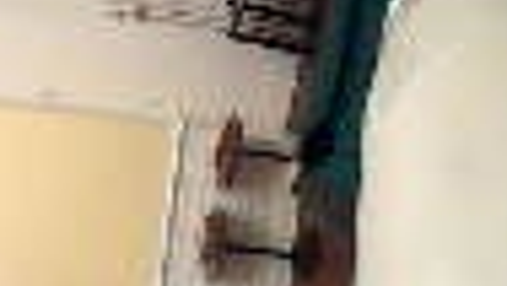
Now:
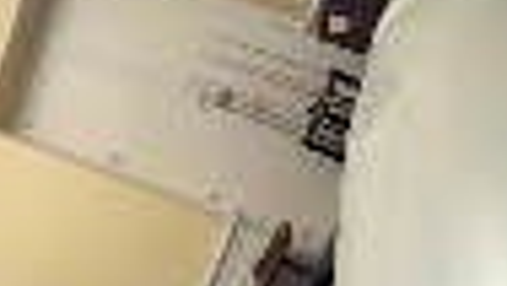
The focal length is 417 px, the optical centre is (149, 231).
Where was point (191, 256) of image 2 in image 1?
[147, 168]
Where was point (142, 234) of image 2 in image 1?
[97, 158]
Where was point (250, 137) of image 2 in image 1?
[177, 41]
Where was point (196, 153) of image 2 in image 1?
[128, 69]
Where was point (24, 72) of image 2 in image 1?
out of view
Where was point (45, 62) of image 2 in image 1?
out of view
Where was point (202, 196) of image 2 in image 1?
[142, 109]
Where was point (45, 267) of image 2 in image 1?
[12, 215]
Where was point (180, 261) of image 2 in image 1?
[140, 174]
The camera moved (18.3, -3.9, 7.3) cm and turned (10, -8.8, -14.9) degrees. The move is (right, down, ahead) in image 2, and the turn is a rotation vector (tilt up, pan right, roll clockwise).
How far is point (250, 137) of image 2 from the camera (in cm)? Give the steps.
Same point in image 1: (177, 41)
Lens distortion: too large to triangulate
Depth ≈ 262.1 cm
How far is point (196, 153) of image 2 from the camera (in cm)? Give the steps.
Same point in image 1: (128, 69)
Lens distortion: too large to triangulate
Depth ≈ 268.6 cm
